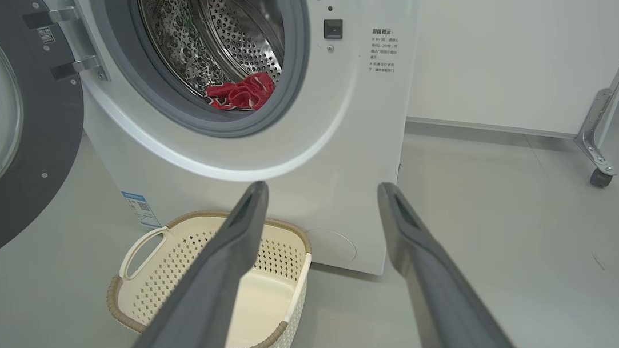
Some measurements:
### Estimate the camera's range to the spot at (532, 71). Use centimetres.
roughly 71.4 cm

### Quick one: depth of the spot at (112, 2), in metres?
roughly 0.347 m

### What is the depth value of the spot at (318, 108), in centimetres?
roughly 34.8 cm

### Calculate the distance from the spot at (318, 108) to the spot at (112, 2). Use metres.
roughly 0.299 m

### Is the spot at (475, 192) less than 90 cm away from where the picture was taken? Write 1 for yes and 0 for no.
1

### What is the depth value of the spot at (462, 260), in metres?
roughly 0.544 m

